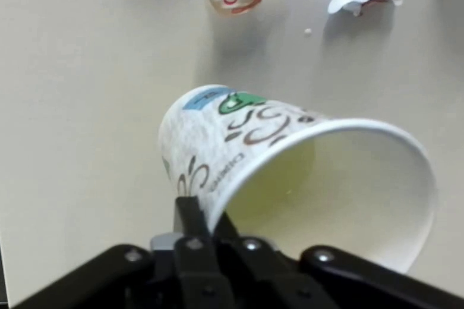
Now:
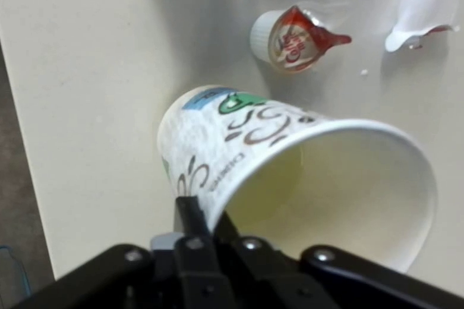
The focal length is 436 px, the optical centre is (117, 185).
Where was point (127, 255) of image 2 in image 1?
on the gripper
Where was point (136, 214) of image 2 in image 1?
[75, 129]
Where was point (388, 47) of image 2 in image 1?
[330, 9]
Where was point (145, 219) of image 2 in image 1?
[82, 135]
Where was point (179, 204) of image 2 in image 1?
on the gripper
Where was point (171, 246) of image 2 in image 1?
on the gripper
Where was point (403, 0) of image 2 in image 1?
out of view
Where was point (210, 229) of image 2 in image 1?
on the gripper
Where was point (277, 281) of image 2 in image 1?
on the gripper
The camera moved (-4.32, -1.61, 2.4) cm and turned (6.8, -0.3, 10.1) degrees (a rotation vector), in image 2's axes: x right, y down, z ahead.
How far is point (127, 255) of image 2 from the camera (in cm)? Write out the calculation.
In image 1: it moves with the camera, so can't triangulate
Estimated depth ≈ 11.9 cm
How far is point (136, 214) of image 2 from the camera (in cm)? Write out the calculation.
In image 1: (75, 129)
Lens distortion: small
Without the rotation = (75, 129) rotated by (-6.8, 0.3, -10.1) degrees = (73, 189)
Parallax in x = 73 − 136 = -63 px
Pixels from centre = 73 − 117 = -44 px
Depth = (focal length × move right − pixels from centre × move ahead) ÷ parallax = (436 × (-4.32) − (-44) × 2.4) ÷ (-63) = (-1883.52 − (-105.6)) ÷ (-63) = -1777.92 ÷ (-63) = 28.2 cm
